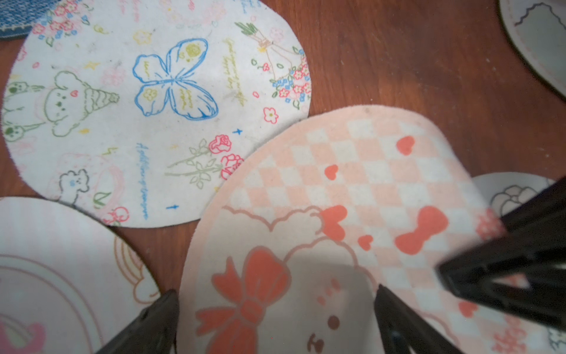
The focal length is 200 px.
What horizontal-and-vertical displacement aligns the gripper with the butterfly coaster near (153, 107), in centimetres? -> 7.5 centimetres left and 7.1 centimetres up
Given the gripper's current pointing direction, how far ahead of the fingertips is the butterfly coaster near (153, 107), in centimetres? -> 6.2 centimetres
